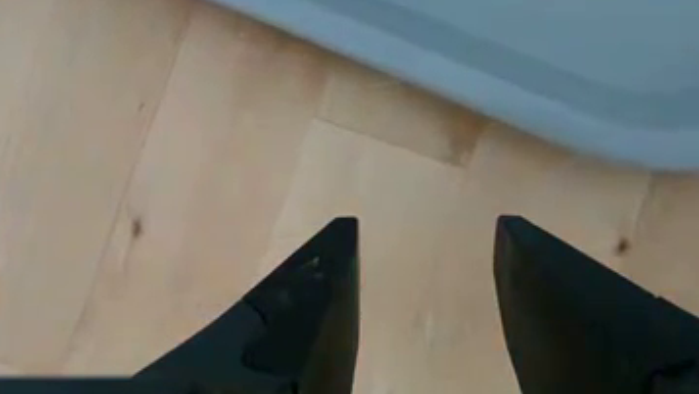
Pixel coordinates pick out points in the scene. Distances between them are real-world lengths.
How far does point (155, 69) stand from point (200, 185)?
39 millimetres

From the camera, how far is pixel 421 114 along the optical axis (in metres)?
0.178

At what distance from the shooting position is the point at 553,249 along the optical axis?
8.9 centimetres

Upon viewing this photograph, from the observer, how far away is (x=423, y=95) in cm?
17.8

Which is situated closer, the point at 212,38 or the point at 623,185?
the point at 623,185

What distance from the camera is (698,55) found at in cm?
16.5

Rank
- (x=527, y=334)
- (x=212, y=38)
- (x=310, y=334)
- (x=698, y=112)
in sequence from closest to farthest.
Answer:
1. (x=310, y=334)
2. (x=527, y=334)
3. (x=698, y=112)
4. (x=212, y=38)

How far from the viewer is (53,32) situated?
0.200 metres

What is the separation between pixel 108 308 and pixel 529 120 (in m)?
0.133

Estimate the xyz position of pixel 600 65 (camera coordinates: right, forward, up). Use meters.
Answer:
(0.069, 0.170, 0.036)

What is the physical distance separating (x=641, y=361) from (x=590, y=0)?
136 millimetres

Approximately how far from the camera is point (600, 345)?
2.65 inches

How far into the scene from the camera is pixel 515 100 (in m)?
0.157

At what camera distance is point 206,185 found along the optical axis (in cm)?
18.9

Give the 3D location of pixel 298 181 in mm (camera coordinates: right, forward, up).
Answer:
(-14, 184, 5)

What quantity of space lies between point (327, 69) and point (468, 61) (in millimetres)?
43

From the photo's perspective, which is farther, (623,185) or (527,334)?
(623,185)

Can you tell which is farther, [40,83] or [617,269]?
[40,83]

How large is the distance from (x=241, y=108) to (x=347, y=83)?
0.032 meters

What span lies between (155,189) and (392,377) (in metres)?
0.088

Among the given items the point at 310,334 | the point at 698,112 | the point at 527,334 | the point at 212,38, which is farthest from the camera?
the point at 212,38

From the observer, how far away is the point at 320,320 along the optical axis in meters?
0.071

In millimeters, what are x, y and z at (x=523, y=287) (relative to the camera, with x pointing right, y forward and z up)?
(25, 90, -13)
